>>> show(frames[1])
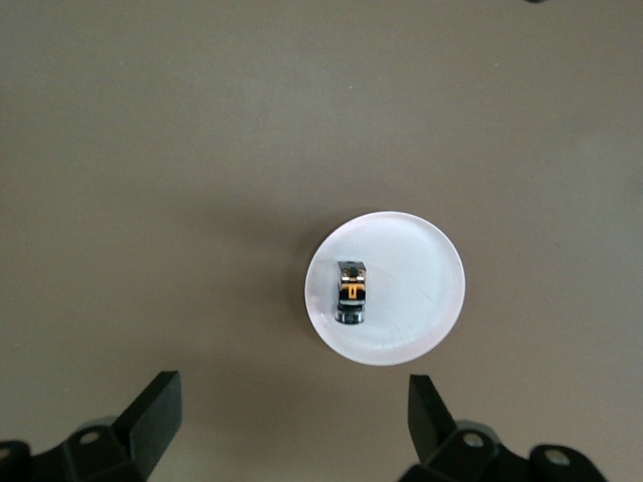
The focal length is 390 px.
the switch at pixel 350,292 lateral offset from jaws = Right by 4.3cm
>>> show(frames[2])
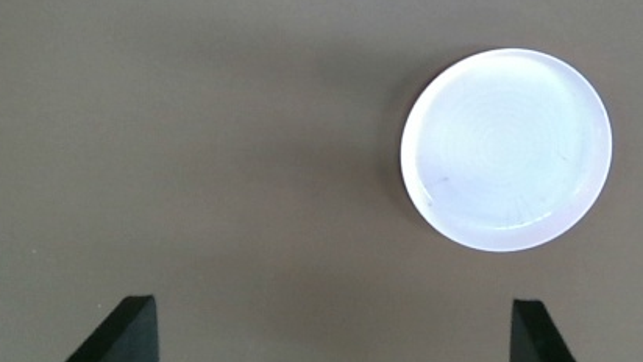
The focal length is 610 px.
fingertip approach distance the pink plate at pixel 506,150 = 37.1cm
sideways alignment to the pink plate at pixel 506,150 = Right by 12.7cm
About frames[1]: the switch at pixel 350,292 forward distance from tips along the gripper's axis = 26.1cm
